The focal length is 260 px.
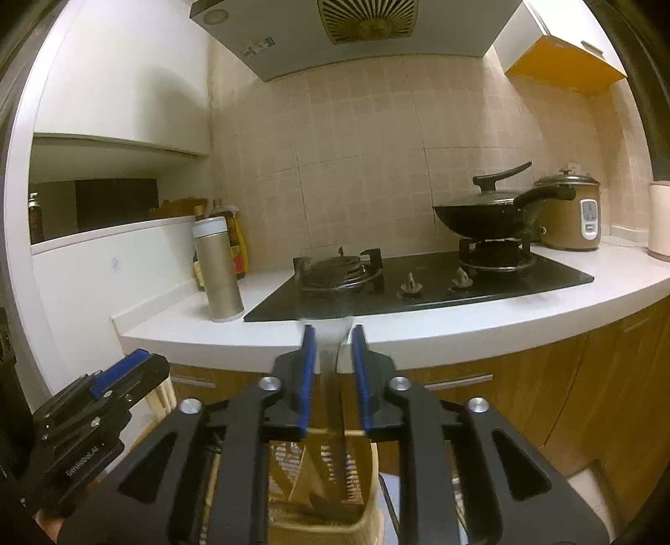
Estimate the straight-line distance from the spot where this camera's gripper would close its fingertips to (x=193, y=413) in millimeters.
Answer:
81

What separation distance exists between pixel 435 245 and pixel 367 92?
1.984 feet

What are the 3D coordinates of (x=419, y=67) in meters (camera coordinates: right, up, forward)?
(0.318, 0.764, 0.694)

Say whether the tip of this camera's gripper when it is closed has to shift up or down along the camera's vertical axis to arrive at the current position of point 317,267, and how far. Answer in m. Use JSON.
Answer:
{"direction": "up", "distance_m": 0.051}

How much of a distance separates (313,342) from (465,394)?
0.366m

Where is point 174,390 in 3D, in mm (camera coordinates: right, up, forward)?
(-358, -263, 456)

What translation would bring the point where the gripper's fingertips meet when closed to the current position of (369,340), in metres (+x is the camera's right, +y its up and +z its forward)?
(0.047, -0.054, 0.208)

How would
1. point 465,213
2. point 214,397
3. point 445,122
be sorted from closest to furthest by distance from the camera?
point 214,397, point 465,213, point 445,122

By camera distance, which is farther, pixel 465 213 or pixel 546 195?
pixel 465 213

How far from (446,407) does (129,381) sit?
0.158m

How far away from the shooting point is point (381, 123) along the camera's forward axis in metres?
0.782

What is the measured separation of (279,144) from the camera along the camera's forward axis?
2.809 feet

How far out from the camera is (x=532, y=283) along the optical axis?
1.287 ft

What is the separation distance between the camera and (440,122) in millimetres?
742

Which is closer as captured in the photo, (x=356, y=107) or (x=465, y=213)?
(x=465, y=213)

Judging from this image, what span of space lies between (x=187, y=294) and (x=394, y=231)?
2.364 ft

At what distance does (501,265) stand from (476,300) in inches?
8.00

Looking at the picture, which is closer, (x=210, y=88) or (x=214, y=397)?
(x=214, y=397)

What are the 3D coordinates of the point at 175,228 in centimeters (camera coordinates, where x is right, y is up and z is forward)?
(-50.7, 14.2, 70.6)

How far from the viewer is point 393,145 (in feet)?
2.611

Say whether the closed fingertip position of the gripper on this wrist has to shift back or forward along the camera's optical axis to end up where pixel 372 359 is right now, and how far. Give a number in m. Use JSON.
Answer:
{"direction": "back", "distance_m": 0.033}

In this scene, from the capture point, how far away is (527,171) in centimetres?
71.5

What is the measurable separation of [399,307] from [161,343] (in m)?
0.453

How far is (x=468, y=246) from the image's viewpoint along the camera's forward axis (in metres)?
0.590

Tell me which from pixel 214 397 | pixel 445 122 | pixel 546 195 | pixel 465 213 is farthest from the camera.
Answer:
pixel 445 122

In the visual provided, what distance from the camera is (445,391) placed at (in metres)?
0.345

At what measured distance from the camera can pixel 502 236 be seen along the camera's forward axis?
1.651ft
